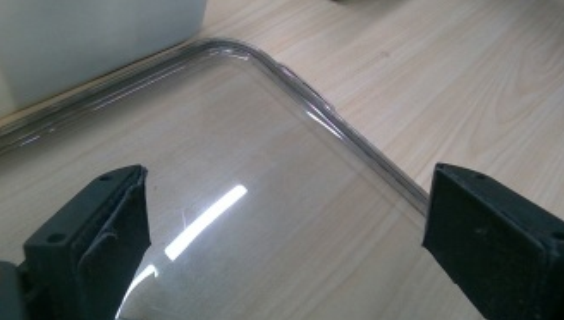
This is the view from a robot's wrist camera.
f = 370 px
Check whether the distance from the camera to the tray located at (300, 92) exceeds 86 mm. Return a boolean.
true

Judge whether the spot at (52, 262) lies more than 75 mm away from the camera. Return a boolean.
false

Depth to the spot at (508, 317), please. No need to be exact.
71 mm

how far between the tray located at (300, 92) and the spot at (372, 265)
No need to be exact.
97 mm

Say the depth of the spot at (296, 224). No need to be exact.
160 mm

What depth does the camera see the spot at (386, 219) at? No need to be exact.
175 mm

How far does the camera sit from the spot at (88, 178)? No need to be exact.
143 mm

